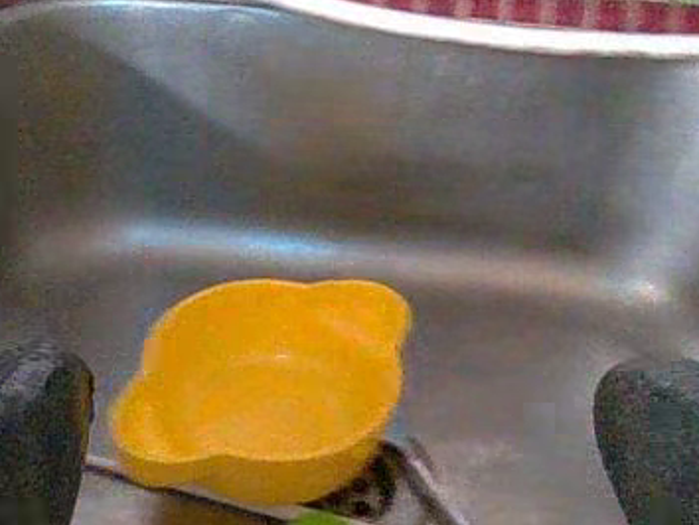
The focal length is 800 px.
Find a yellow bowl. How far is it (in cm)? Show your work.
Position in the image: (261, 383)
Opposite edges: (138, 369), (395, 405)
Apparent size = sqrt((395 - 138)^2 + (405 - 369)^2) = 260 px
Actual size ≈ 10.4 cm
Depth = focal length * actual size / apparent size = 800 * 10.4 / 260 = 32.0 cm
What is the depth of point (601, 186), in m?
0.399
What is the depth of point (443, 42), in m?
0.364
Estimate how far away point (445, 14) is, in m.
0.370
